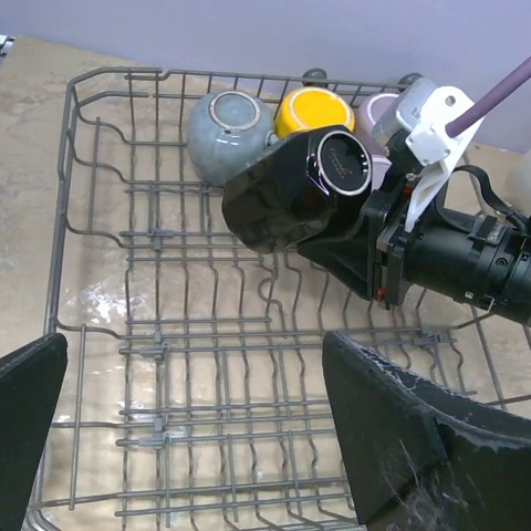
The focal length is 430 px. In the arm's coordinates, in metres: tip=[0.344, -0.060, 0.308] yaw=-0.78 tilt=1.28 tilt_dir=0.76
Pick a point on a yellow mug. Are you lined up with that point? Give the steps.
Yellow mug: at (309, 107)
Going straight down, the gripper lands at: (173, 425)
Offset right in the picture ~ 0.130 m
Offset up in the picture ~ 0.315 m
Picture right, in the arm's axes = (cos(yaw), sin(yaw)) = (cos(-0.78), sin(-0.78)) = (0.711, -0.703)
Picture up, in the arm's axes = (-sin(yaw), cos(yaw)) = (0.703, 0.711)
Move = offset right * picture right + offset up * picture up = 0.130 * (0.711, -0.703) + 0.315 * (0.703, 0.711) = (0.314, 0.133) m
New position = tip + move = (0.344, -0.060) + (0.314, 0.133) = (0.658, 0.073) m
Distance to move = sqrt(0.314**2 + 0.133**2) = 0.341 m
Lined up (within 0.02 m)? 0.341 >= 0.02, so no
